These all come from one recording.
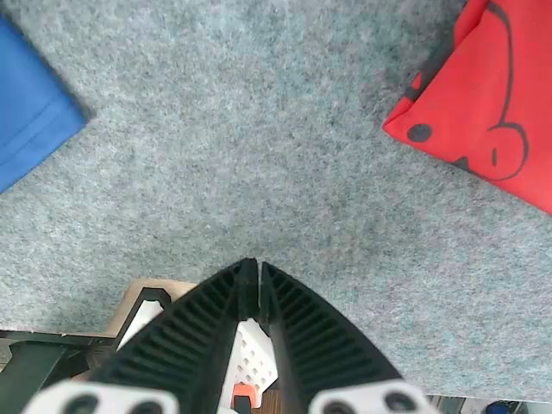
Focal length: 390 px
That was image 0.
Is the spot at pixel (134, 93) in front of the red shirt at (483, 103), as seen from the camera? no
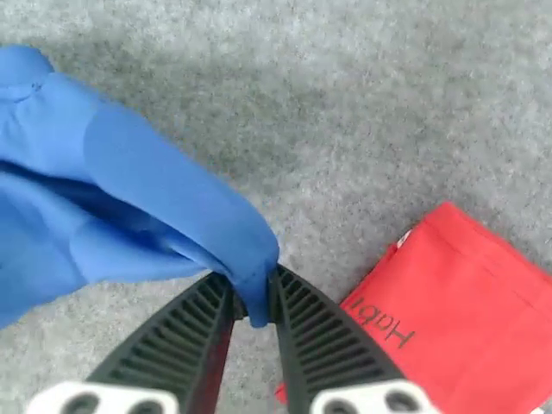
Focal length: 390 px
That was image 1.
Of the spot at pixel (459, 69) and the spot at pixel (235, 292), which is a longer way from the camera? spot at pixel (459, 69)
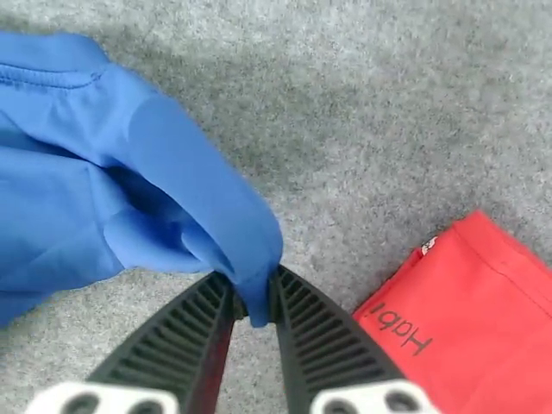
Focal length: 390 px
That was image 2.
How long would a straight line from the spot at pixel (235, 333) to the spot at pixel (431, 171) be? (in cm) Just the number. 16.2
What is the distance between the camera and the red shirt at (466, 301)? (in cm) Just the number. 23.7
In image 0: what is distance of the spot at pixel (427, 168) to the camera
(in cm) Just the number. 18.5
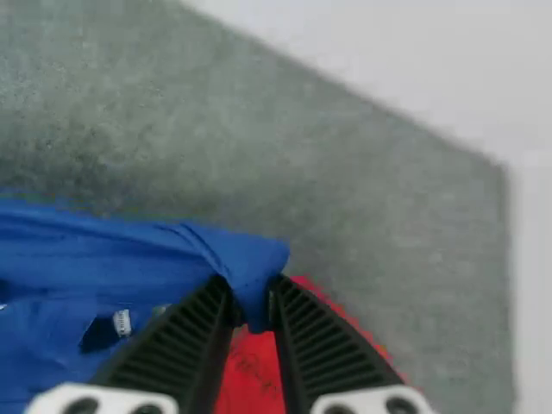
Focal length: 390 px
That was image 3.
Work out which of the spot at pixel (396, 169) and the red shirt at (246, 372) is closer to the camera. red shirt at (246, 372)
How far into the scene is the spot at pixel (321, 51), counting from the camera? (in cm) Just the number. 43.8
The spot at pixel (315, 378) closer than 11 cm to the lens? yes
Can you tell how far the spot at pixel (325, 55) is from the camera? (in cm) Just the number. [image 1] 23.8
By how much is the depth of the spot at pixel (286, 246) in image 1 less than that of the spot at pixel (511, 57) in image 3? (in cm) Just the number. 15.0
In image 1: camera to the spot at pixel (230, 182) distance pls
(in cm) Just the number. 24.2
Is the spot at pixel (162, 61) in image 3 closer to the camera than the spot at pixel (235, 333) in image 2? no
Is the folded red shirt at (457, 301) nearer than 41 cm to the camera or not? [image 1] yes
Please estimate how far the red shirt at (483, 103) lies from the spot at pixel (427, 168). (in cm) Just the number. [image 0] 4.2
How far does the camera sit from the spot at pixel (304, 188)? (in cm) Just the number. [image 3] 39.5
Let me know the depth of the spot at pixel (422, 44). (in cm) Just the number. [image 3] 40.9
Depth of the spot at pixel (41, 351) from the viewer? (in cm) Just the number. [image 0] 27.0
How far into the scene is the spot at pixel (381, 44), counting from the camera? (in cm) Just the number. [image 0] 15.8
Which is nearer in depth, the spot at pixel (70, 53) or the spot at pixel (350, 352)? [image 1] spot at pixel (350, 352)
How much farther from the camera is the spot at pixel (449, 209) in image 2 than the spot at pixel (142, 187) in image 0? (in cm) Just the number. 4.8
